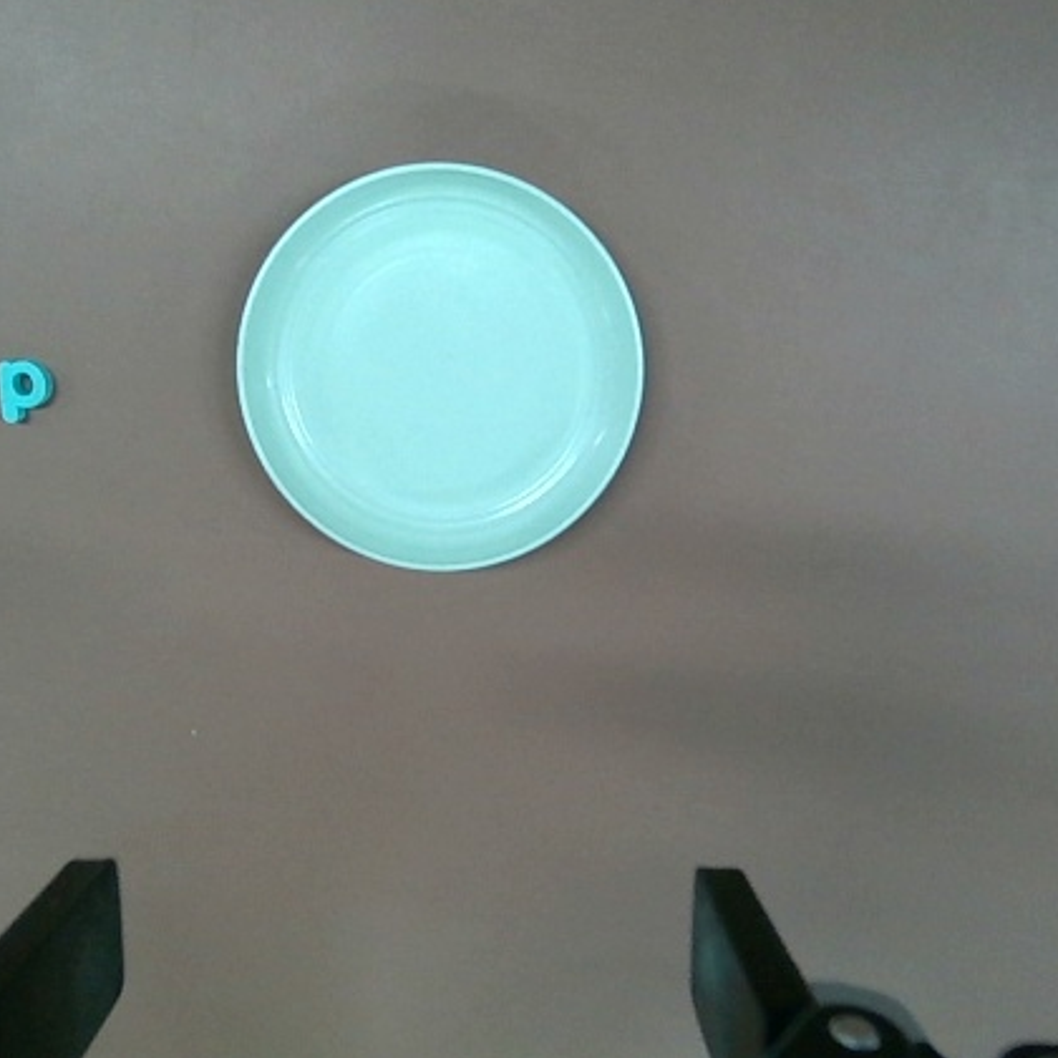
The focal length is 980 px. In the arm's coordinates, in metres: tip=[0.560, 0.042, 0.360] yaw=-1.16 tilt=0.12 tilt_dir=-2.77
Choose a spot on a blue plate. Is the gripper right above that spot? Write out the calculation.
Blue plate: pixel (442, 338)
Spot straight below the gripper: (454, 486)
Error right in the picture ≈ -0.006 m
Error up in the picture ≈ 0.077 m
Picture right, in the arm's axes = (cos(yaw), sin(yaw)) = (cos(-1.16), sin(-1.16)) = (0.399, -0.917)
Picture up, in the arm's axes = (-sin(yaw), cos(yaw)) = (0.917, 0.399)
Move = error right * picture right + error up * picture up = -0.006 * (0.399, -0.917) + 0.077 * (0.917, 0.399) = (0.068, 0.036) m
Target = tip + move = (0.560, 0.042) + (0.068, 0.036) = (0.628, 0.078) m
Length of the move = sqrt(0.068^2 + 0.036^2) = 0.077 m
Lined up (within 0.02 m)? 0.077 >= 0.02, so no
